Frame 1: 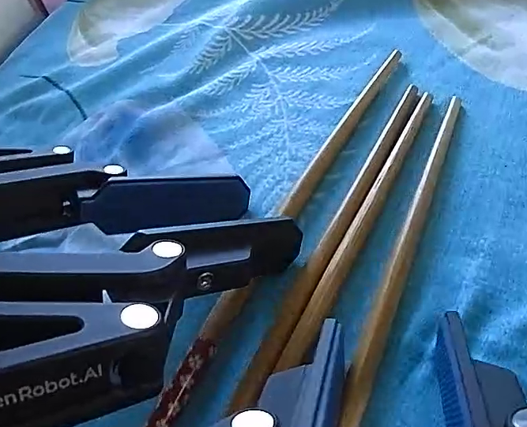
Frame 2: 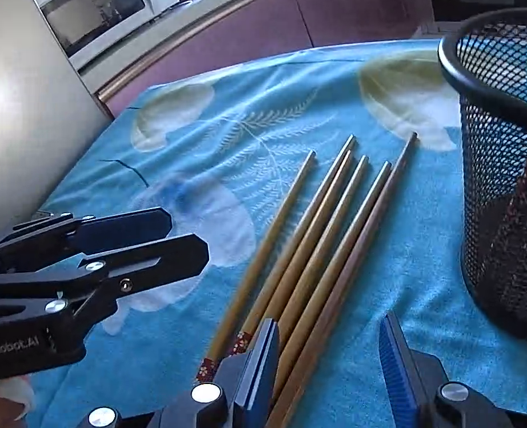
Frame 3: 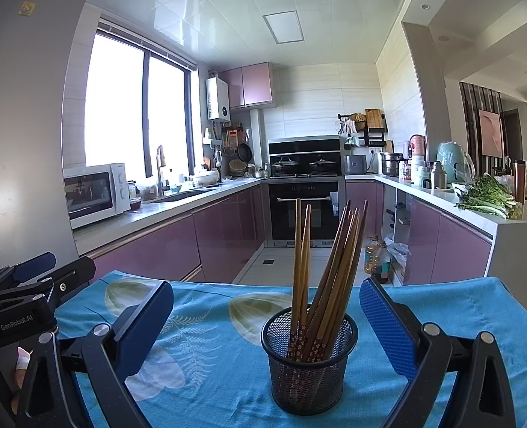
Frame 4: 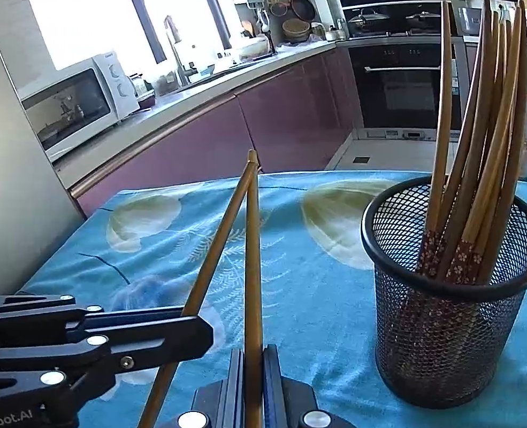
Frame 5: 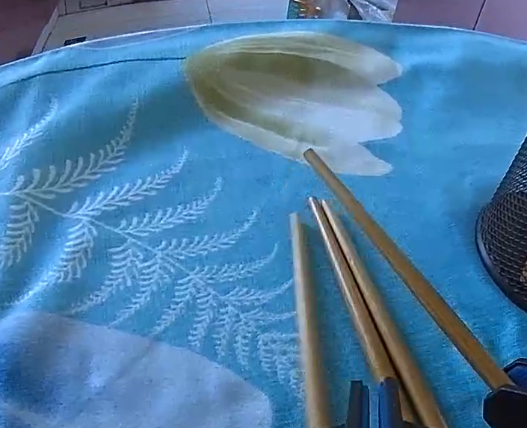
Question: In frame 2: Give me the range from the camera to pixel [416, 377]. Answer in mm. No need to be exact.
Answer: About 76 mm

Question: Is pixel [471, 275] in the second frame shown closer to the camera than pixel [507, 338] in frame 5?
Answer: Yes

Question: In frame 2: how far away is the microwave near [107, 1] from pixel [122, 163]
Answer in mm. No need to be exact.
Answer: About 683 mm

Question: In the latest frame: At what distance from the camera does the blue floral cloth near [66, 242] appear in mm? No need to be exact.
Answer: About 181 mm

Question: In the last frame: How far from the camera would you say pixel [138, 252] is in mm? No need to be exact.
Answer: About 181 mm

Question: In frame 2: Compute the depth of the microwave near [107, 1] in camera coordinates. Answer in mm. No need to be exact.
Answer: About 745 mm

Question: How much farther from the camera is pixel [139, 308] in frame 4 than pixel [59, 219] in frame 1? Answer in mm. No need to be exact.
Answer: 150 mm

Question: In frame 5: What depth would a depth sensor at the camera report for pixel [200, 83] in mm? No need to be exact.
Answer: About 248 mm

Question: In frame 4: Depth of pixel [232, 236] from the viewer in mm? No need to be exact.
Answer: About 347 mm

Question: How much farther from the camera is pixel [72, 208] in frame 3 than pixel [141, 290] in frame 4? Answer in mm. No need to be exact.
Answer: 369 mm

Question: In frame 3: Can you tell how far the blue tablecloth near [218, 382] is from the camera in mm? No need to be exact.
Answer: About 216 mm

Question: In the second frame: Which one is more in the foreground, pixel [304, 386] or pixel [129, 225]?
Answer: Pixel [304, 386]

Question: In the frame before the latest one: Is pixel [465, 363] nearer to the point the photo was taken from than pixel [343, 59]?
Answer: Yes

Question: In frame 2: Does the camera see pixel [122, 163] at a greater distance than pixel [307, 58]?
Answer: Yes

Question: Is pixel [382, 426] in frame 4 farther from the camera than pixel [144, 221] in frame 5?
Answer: No

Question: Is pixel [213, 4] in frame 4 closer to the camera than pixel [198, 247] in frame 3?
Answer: No

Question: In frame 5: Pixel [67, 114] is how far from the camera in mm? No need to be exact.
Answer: About 223 mm

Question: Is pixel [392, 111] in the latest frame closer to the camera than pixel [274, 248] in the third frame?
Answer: Yes

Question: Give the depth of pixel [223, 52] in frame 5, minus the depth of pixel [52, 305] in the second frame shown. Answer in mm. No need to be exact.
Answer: 173 mm

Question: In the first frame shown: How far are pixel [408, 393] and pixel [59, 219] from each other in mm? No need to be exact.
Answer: About 114 mm

